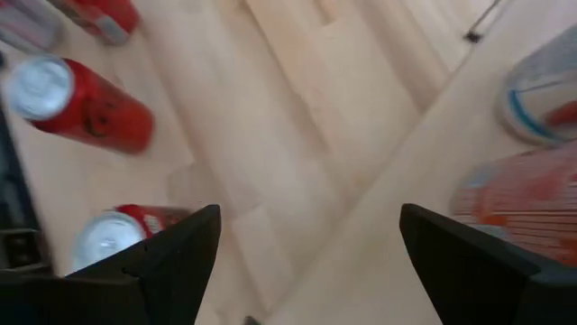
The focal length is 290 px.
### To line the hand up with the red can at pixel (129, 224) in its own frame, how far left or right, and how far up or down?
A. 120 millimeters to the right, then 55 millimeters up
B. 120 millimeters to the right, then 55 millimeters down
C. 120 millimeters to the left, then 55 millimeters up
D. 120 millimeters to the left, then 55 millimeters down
D

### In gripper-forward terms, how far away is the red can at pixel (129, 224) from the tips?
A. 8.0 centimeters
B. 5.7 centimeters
A

